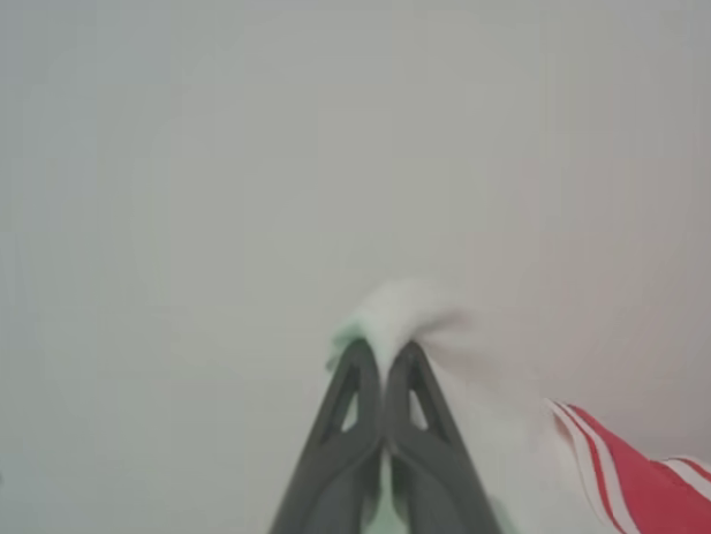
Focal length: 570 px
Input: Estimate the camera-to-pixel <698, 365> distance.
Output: Estimated at 23.7 cm.
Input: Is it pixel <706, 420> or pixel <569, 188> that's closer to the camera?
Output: Pixel <706, 420> is the nearer one.
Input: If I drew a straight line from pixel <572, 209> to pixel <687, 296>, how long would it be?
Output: Best guess: 6.9 cm.
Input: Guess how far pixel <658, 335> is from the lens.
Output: Approximately 23.8 cm.
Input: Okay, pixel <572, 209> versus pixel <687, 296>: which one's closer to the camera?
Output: Closer: pixel <687, 296>
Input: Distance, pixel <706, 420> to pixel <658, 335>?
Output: ~4.5 cm
